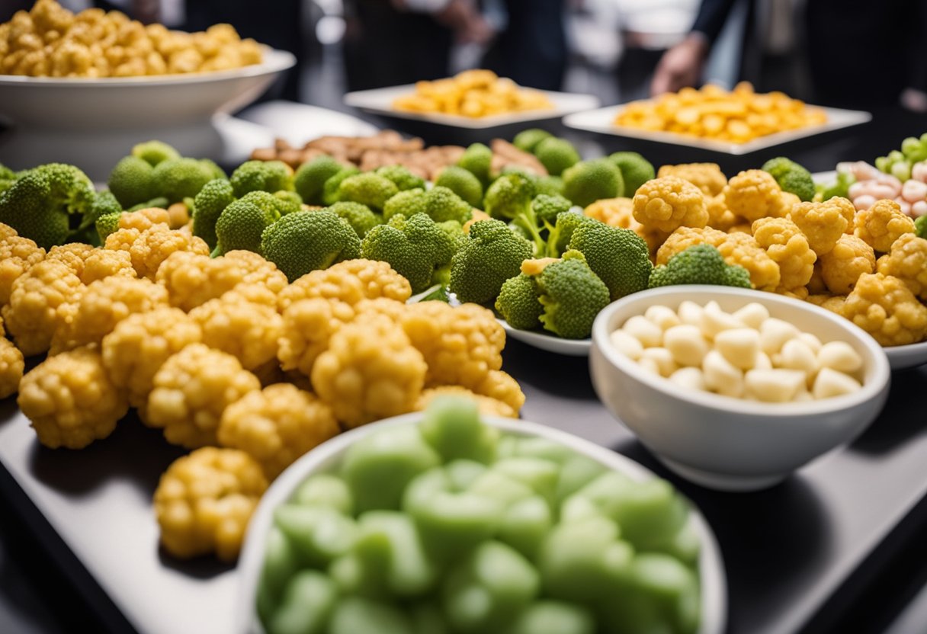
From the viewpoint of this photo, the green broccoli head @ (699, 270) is 59.9 cm away.
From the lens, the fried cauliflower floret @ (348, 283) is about 57.7 cm away.
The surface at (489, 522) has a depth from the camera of 45.0 cm.
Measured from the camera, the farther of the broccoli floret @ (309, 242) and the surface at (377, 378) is the broccoli floret @ (309, 242).
